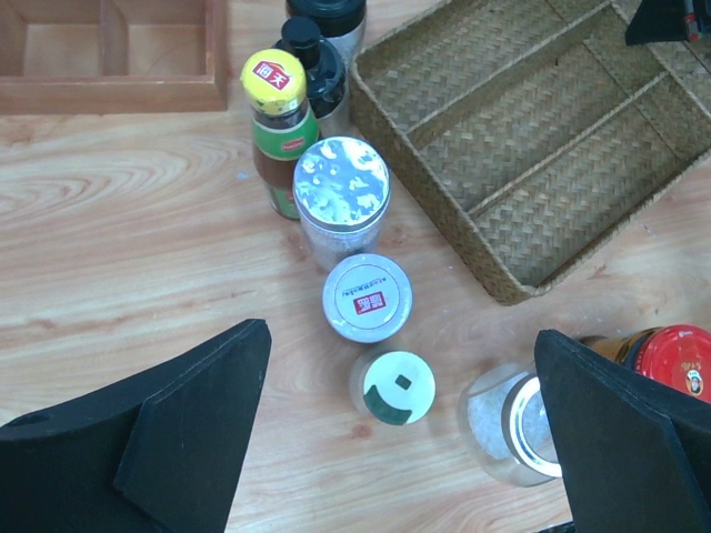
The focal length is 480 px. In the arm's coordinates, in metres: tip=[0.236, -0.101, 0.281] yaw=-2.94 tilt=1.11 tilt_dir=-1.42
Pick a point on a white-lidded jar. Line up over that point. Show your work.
White-lidded jar: at (368, 291)
Spot straight below the gripper: (372, 358)
Gap right in the image ≈ -0.004 m
Gap up in the image ≈ 0.046 m
Image right, in the arm's axes = (cos(yaw), sin(yaw)) = (cos(-2.94), sin(-2.94)) = (-0.980, -0.200)
Image up, in the arm's axes = (-sin(yaw), cos(yaw)) = (0.200, -0.980)
Move = gap right × image right + gap up × image up = -0.004 × (-0.980, -0.200) + 0.046 × (0.200, -0.980) = (0.013, -0.044) m
Goal = tip + move = (0.236, -0.101) + (0.013, -0.044) = (0.249, -0.145) m
Distance to move = √(0.013² + (-0.044)²) = 0.046 m
Lined up before the move (within 0.02 m)? 0.046 ≥ 0.02, so no
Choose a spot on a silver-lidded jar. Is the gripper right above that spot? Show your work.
Silver-lidded jar: at (342, 174)
Spot straight below the gripper: (372, 358)
Gap right in the image ≈ -0.024 m
Gap up in the image ≈ 0.104 m
Image right, in the arm's axes = (cos(yaw), sin(yaw)) = (cos(-2.94), sin(-2.94)) = (-0.980, -0.200)
Image up, in the arm's axes = (-sin(yaw), cos(yaw)) = (0.200, -0.980)
Move = gap right × image right + gap up × image up = -0.024 × (-0.980, -0.200) + 0.104 × (0.200, -0.980) = (0.044, -0.097) m
Goal = tip + move = (0.236, -0.101) + (0.044, -0.097) = (0.280, -0.198) m
Distance to move = √(0.044² + (-0.097)²) = 0.107 m
Lined up (within 0.02 m)? 0.107 ≥ 0.02, so no
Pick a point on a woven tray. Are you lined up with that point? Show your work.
Woven tray: at (539, 124)
Spot straight below the gripper: (372, 358)
Gap right in the image ≈ 0.161 m
Gap up in the image ≈ 0.238 m
Image right, in the arm's axes = (cos(yaw), sin(yaw)) = (cos(-2.94), sin(-2.94)) = (-0.980, -0.200)
Image up, in the arm's axes = (-sin(yaw), cos(yaw)) = (0.200, -0.980)
Move = gap right × image right + gap up × image up = 0.161 × (-0.980, -0.200) + 0.238 × (0.200, -0.980) = (-0.110, -0.265) m
Goal = tip + move = (0.236, -0.101) + (-0.110, -0.265) = (0.126, -0.366) m
Distance to move = √((-0.110)² + (-0.265)²) = 0.287 m
Lined up (within 0.02 m)? 0.287 ≥ 0.02, so no
